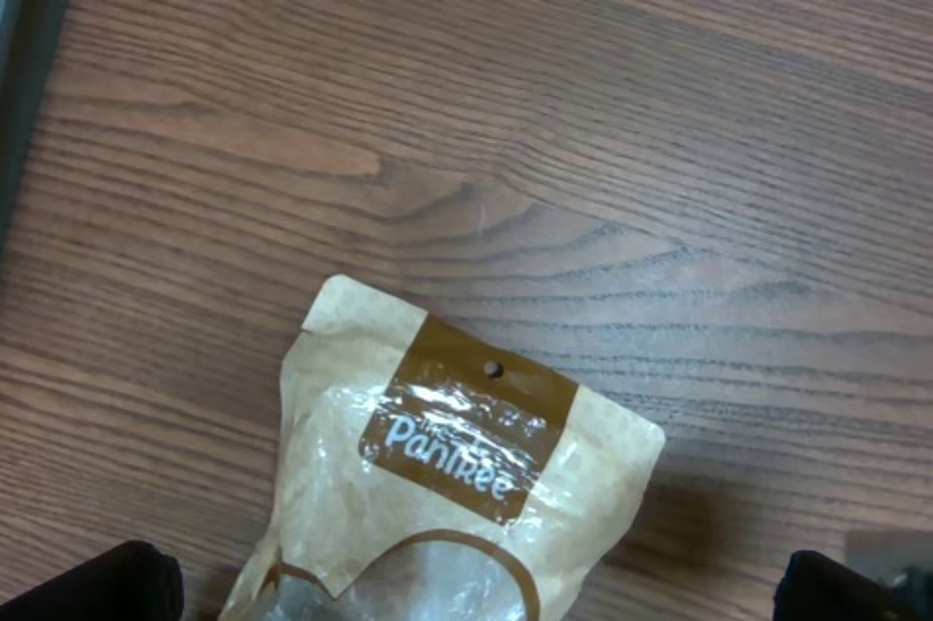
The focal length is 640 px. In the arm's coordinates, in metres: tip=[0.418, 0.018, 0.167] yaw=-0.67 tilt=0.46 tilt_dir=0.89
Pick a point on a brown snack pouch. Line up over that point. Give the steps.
Brown snack pouch: at (465, 469)
Going straight down, the gripper lands at: (466, 443)
Error right in the picture ≈ 0.000 m
Error up in the picture ≈ -0.010 m
Picture right, in the arm's axes = (cos(yaw), sin(yaw)) = (cos(-0.67), sin(-0.67)) = (0.784, -0.621)
Picture up, in the arm's axes = (-sin(yaw), cos(yaw)) = (0.621, 0.784)
Move = error right · picture right + error up · picture up = 0.000 · (0.784, -0.621) + (-0.010) · (0.621, 0.784) = (-0.006, -0.008) m
Goal = tip + move = (0.418, 0.018) + (-0.006, -0.008) = (0.412, 0.010) m
Distance to move = √((-0.006)² + (-0.008)²) = 0.010 m
Lined up already (within 0.02 m)? 0.010 < 0.02, so yes
